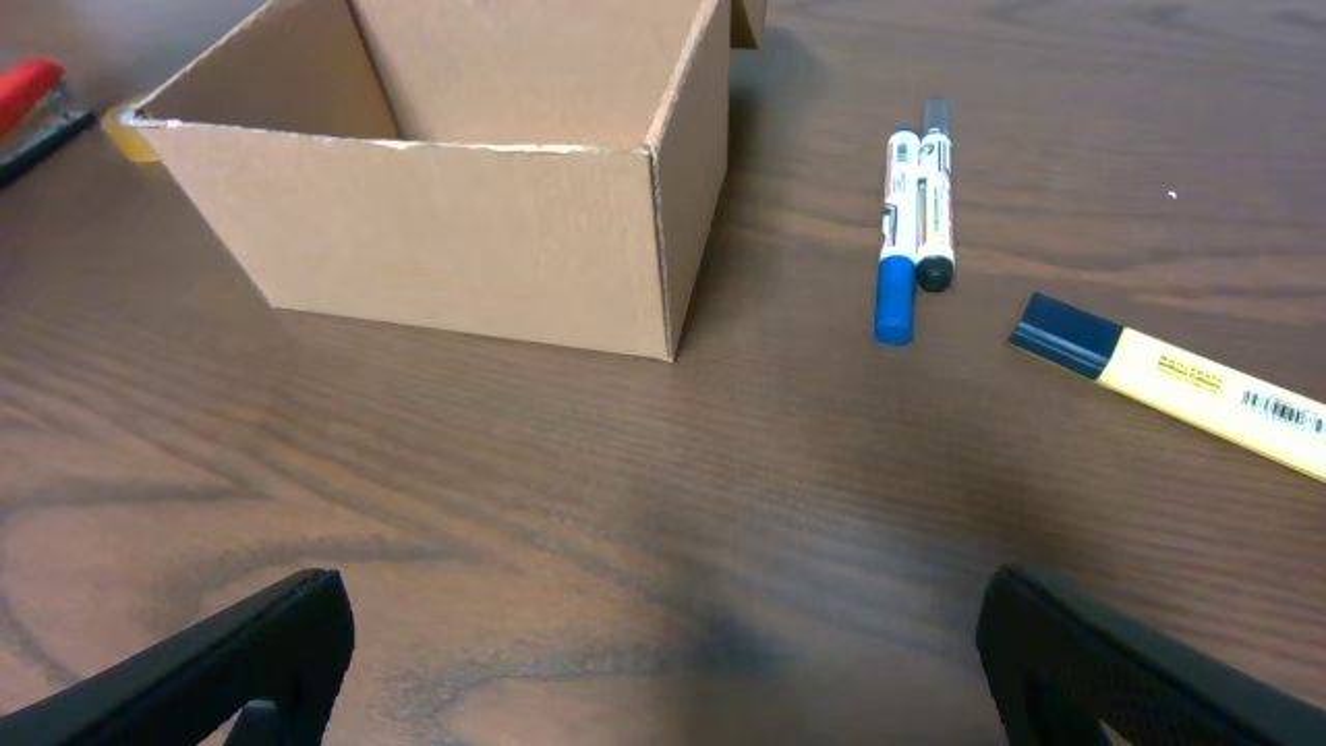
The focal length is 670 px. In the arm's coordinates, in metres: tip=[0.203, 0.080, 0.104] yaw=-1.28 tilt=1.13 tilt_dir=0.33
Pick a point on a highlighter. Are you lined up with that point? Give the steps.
Highlighter: pixel (1246, 411)
Spot straight below the gripper: below the picture
Gap right in the picture ≈ 0.191 m
Gap up in the picture ≈ 0.104 m
Picture right, in the arm's axes = (cos(yaw), sin(yaw)) = (cos(-1.28), sin(-1.28)) = (0.287, -0.958)
Picture up, in the arm's axes = (-sin(yaw), cos(yaw)) = (0.958, 0.287)
Move = gap right * picture right + gap up * picture up = 0.191 * (0.287, -0.958) + 0.104 * (0.958, 0.287) = (0.154, -0.153) m
Goal = tip + move = (0.203, 0.080) + (0.154, -0.153) = (0.357, -0.073) m
Length of the move = sqrt(0.154^2 + (-0.153)^2) = 0.217 m
Lined up (within 0.02 m)? 0.217 >= 0.02, so no
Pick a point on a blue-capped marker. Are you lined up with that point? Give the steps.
Blue-capped marker: pixel (896, 291)
Spot straight below the gripper: below the picture
Gap right in the picture ≈ 0.086 m
Gap up in the picture ≈ 0.165 m
Picture right, in the arm's axes = (cos(yaw), sin(yaw)) = (cos(-1.28), sin(-1.28)) = (0.287, -0.958)
Picture up, in the arm's axes = (-sin(yaw), cos(yaw)) = (0.958, 0.287)
Move = gap right * picture right + gap up * picture up = 0.086 * (0.287, -0.958) + 0.165 * (0.958, 0.287) = (0.183, -0.035) m
Goal = tip + move = (0.203, 0.080) + (0.183, -0.035) = (0.386, 0.045) m
Length of the move = sqrt(0.183^2 + (-0.035)^2) = 0.186 m
Lined up (within 0.02 m)? 0.186 >= 0.02, so no
